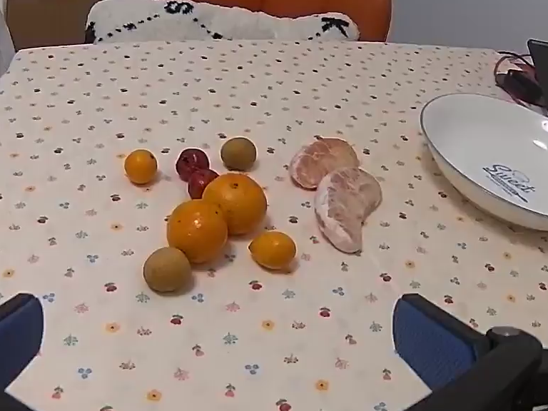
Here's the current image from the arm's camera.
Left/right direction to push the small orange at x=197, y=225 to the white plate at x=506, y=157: right.
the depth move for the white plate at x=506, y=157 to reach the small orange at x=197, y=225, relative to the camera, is closer
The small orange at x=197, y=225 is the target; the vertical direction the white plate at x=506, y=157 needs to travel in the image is down.
